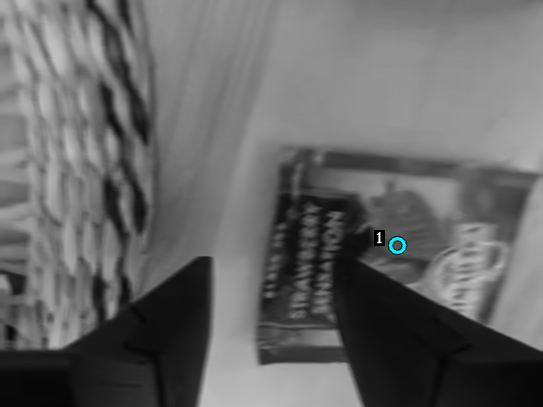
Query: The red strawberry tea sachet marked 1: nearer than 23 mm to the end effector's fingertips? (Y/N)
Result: N
